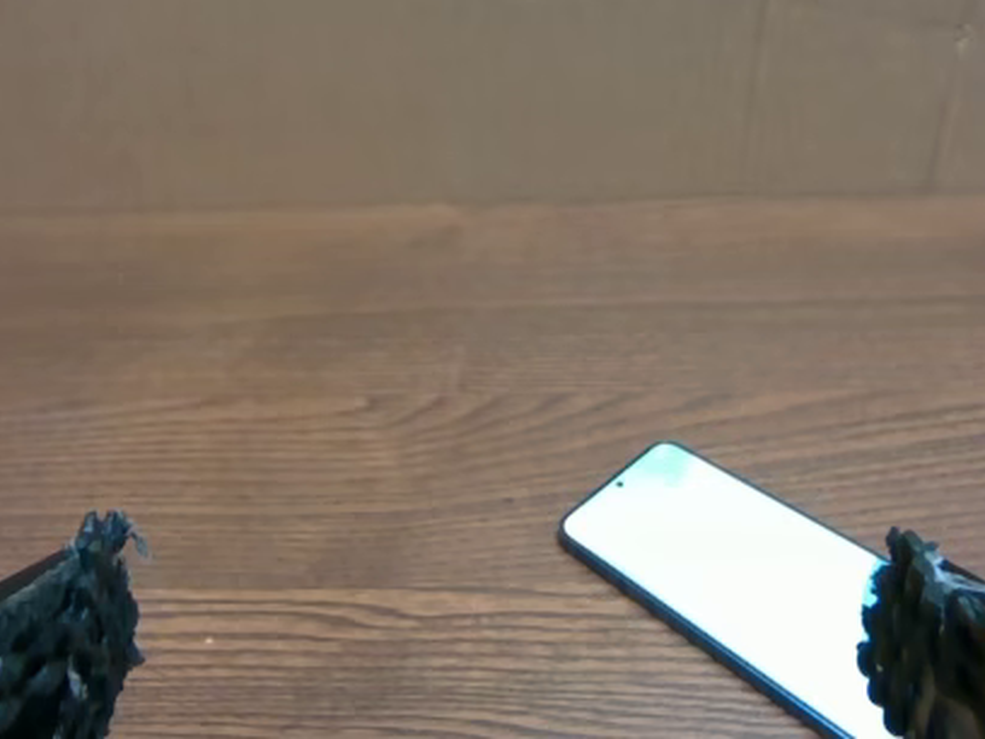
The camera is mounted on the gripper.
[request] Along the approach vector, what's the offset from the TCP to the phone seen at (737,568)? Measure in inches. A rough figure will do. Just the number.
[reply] 6
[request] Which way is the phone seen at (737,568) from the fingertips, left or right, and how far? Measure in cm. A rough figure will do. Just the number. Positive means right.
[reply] 8
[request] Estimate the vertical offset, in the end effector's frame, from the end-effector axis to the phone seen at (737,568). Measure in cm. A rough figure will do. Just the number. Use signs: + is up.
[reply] -15
